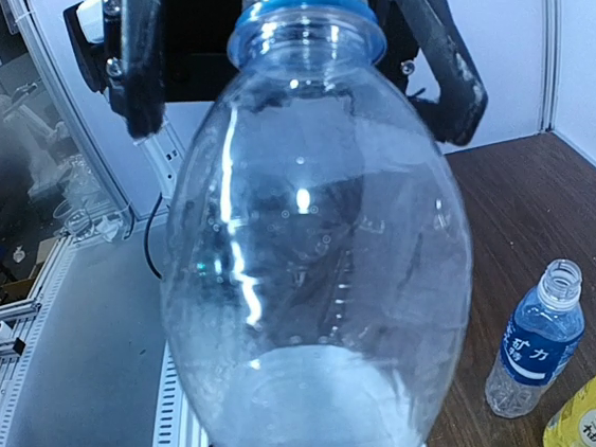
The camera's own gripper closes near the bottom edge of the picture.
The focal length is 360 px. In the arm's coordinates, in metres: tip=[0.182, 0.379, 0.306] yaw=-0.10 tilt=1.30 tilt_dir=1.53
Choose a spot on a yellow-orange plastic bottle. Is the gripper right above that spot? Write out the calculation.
Yellow-orange plastic bottle: pixel (591, 422)
Where the gripper would land: (313, 427)
Gap right in the picture ≈ 0.183 m
Gap up in the picture ≈ 0.019 m
Picture right, in the arm's axes = (cos(yaw), sin(yaw)) = (cos(-0.10), sin(-0.10)) = (0.995, -0.100)
Picture up, in the arm's axes = (-sin(yaw), cos(yaw)) = (0.100, 0.995)
Move = gap right * picture right + gap up * picture up = 0.183 * (0.995, -0.100) + 0.019 * (0.100, 0.995) = (0.184, 0.001) m
New position = tip + move = (0.182, 0.379) + (0.184, 0.001) = (0.366, 0.380) m
Length of the move = sqrt(0.184^2 + 0.001^2) = 0.184 m
Lined up (within 0.02 m)? 0.184 >= 0.02, so no
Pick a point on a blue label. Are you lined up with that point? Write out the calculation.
Blue label: pixel (534, 359)
Where the gripper would land: (313, 427)
Gap right in the picture ≈ 0.138 m
Gap up in the picture ≈ 0.075 m
Picture right, in the arm's axes = (cos(yaw), sin(yaw)) = (cos(-0.10), sin(-0.10)) = (0.995, -0.100)
Picture up, in the arm's axes = (-sin(yaw), cos(yaw)) = (0.100, 0.995)
Move = gap right * picture right + gap up * picture up = 0.138 * (0.995, -0.100) + 0.075 * (0.100, 0.995) = (0.145, 0.061) m
New position = tip + move = (0.182, 0.379) + (0.145, 0.061) = (0.327, 0.440) m
Length of the move = sqrt(0.145^2 + 0.061^2) = 0.157 m
Lined up (within 0.02 m)? 0.157 >= 0.02, so no
